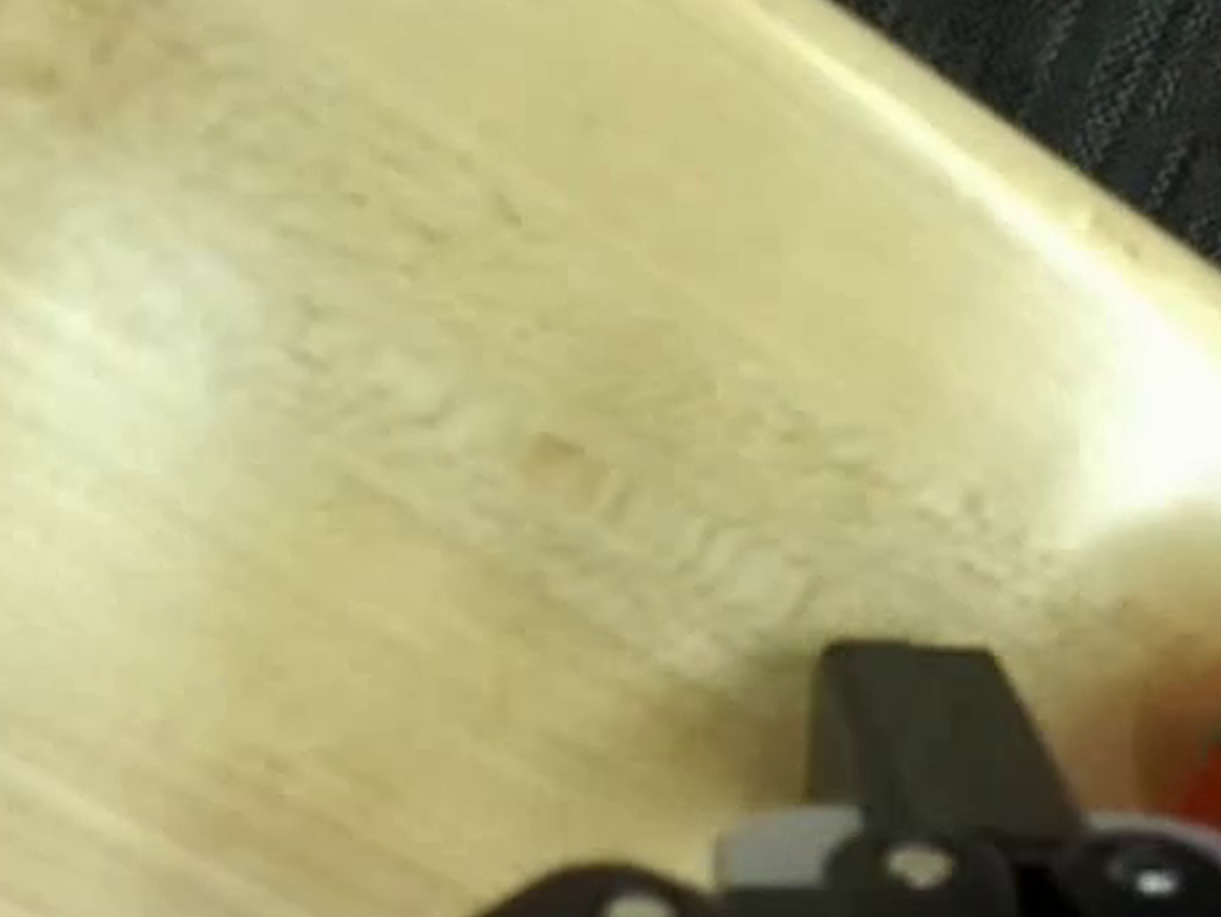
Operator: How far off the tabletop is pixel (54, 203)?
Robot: about 0.000 meters
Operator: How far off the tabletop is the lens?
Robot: about 0.161 meters
